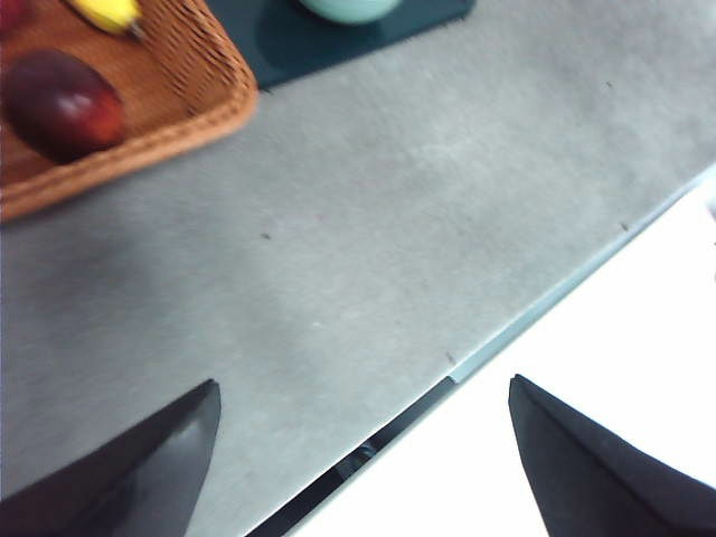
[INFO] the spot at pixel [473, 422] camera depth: 35.8 centimeters
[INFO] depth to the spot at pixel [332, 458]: 32.1 centimeters
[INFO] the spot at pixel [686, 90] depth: 55.7 centimeters
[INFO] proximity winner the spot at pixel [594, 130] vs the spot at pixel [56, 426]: the spot at pixel [56, 426]
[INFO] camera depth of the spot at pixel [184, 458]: 10.2 centimeters
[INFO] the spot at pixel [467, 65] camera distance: 47.1 centimeters
